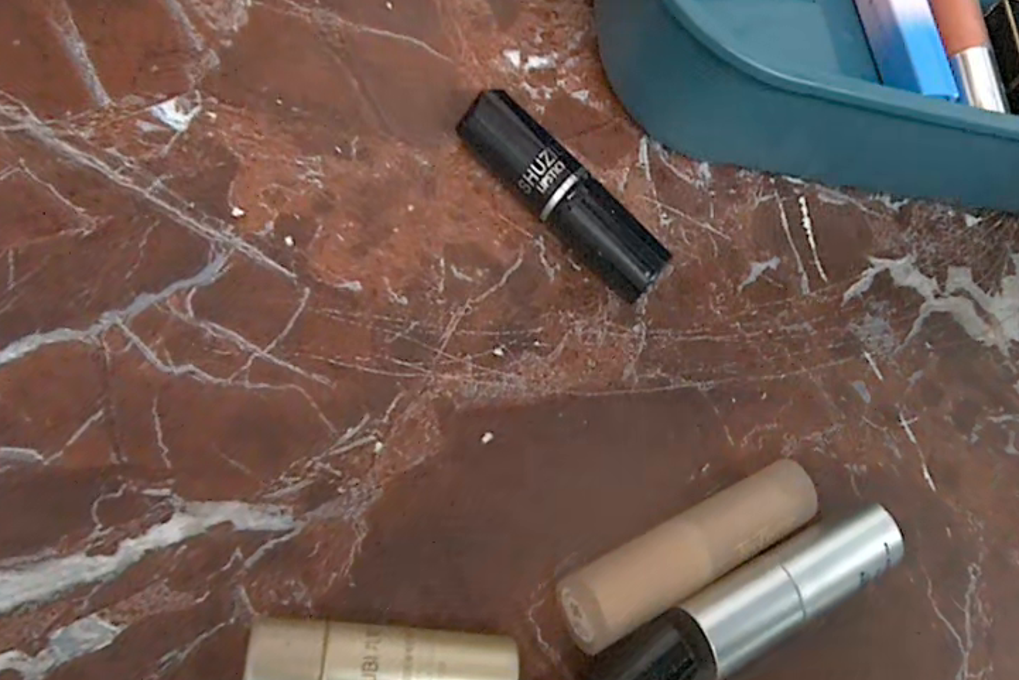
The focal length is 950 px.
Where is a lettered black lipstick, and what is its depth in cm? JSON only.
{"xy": [563, 197], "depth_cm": 29.2}
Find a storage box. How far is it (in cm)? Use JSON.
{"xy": [758, 143], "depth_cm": 31.5}
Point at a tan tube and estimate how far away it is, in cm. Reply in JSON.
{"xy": [684, 553], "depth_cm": 26.6}
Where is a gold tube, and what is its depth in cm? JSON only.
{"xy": [376, 670], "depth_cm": 22.4}
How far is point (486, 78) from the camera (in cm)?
31.6
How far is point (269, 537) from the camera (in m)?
0.244
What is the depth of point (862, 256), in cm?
35.3
